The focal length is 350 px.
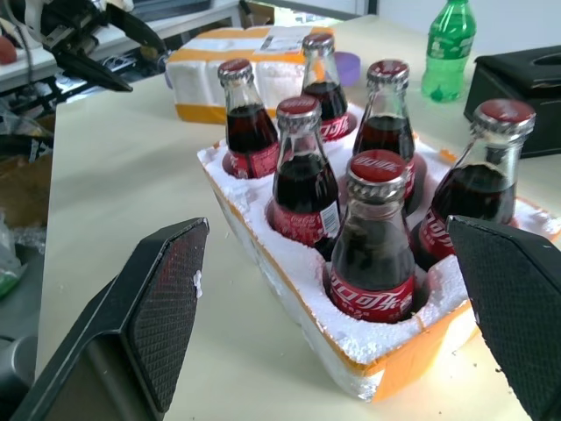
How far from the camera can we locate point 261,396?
253 mm

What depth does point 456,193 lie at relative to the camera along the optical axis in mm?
207

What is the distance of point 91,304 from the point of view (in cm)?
6.2

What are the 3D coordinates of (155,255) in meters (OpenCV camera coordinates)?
(-0.025, 0.009, 0.071)

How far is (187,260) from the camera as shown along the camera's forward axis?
0.08 meters

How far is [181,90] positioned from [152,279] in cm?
55.0

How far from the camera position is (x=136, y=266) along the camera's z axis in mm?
69

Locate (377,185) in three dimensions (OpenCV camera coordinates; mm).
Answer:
(45, -11, 155)

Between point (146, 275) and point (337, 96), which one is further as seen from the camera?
point (337, 96)

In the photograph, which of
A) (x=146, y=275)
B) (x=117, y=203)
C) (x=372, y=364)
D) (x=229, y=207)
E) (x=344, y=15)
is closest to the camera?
(x=146, y=275)

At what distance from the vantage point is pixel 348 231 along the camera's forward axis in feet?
0.59

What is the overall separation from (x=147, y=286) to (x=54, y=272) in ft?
1.28

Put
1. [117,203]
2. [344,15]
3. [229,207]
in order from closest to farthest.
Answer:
[229,207]
[117,203]
[344,15]

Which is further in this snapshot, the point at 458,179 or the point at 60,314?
the point at 60,314

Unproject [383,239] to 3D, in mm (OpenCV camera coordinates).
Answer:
(52, 14, 169)

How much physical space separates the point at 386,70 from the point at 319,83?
87mm

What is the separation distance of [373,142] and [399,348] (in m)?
0.15

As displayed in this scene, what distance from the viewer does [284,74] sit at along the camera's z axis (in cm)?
46.5

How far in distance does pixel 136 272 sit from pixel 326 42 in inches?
11.28

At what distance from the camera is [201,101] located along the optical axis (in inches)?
22.01

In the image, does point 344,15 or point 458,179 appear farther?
point 344,15

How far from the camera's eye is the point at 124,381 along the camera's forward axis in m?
0.06

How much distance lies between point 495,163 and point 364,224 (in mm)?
89
